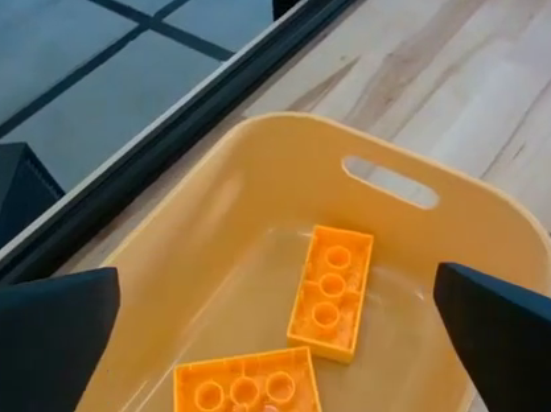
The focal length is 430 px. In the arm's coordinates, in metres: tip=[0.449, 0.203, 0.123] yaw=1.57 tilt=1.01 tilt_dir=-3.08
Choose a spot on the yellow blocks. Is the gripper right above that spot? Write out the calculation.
Yellow blocks: at (330, 292)
Spot straight below the gripper: (286, 389)
Gap right in the picture: about 0.026 m
Gap up in the picture: about 0.047 m
Picture right, in the arm's axes = (cos(yaw), sin(yaw)) = (cos(1.57), sin(1.57)) = (0.001, 1.000)
Picture up, in the arm's axes = (-sin(yaw), cos(yaw)) = (-1.000, 0.001)
Move = gap right * picture right + gap up * picture up = 0.026 * (0.001, 1.000) + 0.047 * (-1.000, 0.001) = (-0.047, 0.026) m
Goal = tip + move = (0.449, 0.203) + (-0.047, 0.026) = (0.402, 0.229) m
Distance to move = sqrt((-0.047)^2 + 0.026^2) = 0.054 m
Lined up (within 0.02 m)? 0.054 >= 0.02, so no
